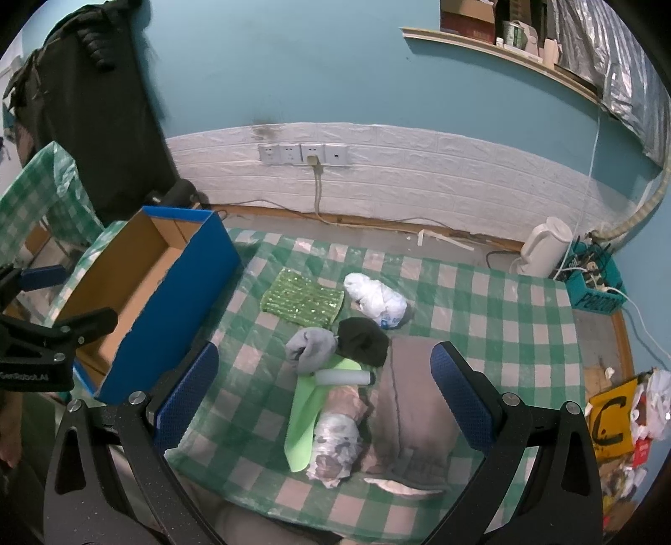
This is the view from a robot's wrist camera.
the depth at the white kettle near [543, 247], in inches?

approx. 24.5 in

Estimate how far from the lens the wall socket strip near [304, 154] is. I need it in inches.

approx. 33.2 in

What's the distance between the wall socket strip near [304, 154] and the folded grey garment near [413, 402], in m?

approx. 0.828 m

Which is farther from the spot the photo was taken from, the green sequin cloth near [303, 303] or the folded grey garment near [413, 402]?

the green sequin cloth

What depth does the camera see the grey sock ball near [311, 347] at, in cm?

approx. 27.8 cm

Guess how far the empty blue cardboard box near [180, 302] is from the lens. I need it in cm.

approx. 30.3 cm

